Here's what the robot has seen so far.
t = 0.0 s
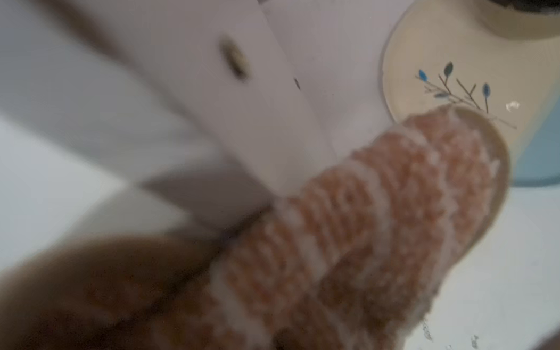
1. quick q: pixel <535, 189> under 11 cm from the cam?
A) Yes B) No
B
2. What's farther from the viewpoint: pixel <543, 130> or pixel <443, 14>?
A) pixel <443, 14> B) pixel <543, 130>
A
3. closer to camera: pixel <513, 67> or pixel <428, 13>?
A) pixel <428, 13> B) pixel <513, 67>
B
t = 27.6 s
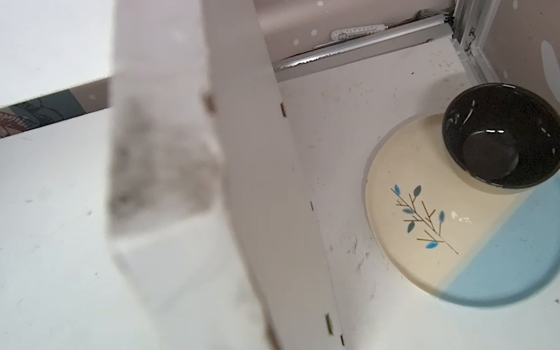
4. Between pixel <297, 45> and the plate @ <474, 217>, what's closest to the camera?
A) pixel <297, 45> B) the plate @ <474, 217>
B
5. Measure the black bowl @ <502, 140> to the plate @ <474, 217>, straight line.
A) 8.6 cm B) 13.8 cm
A
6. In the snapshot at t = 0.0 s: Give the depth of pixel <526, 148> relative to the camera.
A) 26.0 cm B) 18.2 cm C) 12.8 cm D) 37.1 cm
A
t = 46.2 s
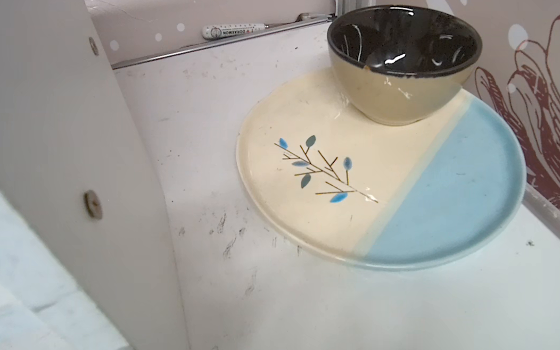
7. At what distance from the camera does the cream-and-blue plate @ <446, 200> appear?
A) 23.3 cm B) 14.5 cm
A
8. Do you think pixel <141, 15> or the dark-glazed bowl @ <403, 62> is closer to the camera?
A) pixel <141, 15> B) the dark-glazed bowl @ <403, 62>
B
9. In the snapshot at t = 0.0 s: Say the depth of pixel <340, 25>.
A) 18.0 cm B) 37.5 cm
B
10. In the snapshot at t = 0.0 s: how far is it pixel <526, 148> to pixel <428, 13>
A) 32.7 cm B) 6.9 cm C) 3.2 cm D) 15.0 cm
D
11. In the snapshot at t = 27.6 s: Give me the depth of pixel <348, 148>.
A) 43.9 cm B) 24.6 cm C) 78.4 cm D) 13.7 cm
A
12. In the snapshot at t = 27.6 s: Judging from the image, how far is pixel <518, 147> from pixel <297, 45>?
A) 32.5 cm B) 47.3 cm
A
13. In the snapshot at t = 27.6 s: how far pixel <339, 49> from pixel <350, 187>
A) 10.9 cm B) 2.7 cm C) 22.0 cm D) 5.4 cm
C
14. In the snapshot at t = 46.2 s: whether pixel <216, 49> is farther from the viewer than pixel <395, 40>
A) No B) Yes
B
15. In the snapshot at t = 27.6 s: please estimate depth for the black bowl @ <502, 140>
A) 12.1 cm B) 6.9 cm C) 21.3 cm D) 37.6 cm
D
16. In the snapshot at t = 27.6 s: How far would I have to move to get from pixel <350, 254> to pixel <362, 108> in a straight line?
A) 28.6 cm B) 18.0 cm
B
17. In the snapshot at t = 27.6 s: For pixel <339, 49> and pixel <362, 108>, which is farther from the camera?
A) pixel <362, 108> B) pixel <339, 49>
B
